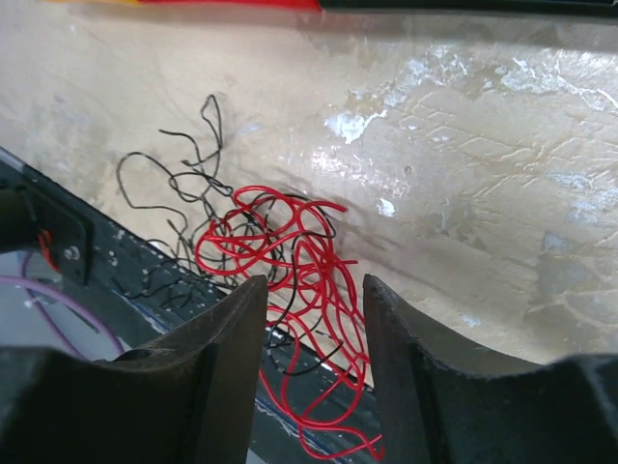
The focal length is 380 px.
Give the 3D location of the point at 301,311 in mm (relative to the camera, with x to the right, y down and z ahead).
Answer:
(-9, 46, 236)

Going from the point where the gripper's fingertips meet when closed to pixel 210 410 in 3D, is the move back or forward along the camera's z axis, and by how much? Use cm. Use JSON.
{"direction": "back", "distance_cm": 8.1}

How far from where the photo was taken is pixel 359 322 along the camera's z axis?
223 millimetres

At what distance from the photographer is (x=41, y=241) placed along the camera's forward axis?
383mm

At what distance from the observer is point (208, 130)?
0.824 ft

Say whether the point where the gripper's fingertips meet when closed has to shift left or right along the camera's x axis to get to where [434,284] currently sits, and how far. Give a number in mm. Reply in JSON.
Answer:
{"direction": "right", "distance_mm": 62}

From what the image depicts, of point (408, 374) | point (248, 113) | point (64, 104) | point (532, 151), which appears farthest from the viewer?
point (64, 104)

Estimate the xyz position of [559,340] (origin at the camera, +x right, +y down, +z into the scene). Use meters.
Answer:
(0.110, 0.046, 0.170)

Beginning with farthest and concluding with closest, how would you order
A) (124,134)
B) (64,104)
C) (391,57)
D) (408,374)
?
(64,104) > (124,134) > (391,57) > (408,374)

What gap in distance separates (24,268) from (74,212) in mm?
150

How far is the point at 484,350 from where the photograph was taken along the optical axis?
0.076 m

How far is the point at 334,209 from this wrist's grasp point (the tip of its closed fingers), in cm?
7.5

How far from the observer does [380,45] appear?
18.1 cm

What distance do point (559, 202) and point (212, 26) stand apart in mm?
213

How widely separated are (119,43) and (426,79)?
0.763ft

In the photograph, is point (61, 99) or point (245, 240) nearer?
point (245, 240)

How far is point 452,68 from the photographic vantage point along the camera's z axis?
0.548 ft

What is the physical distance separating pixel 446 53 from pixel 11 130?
443 millimetres

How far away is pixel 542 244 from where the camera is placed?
16.5cm

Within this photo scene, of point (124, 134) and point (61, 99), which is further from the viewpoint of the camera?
point (61, 99)

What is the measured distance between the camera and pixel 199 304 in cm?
29.3

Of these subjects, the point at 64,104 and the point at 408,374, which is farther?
the point at 64,104

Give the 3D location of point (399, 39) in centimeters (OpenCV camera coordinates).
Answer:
(3.9, -9.3, 17.6)

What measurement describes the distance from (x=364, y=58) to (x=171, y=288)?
22.7 cm

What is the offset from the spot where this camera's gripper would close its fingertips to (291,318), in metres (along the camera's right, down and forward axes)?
(-0.015, 0.034, 0.096)

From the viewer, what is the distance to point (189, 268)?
294mm

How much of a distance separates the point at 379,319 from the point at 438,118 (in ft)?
0.370
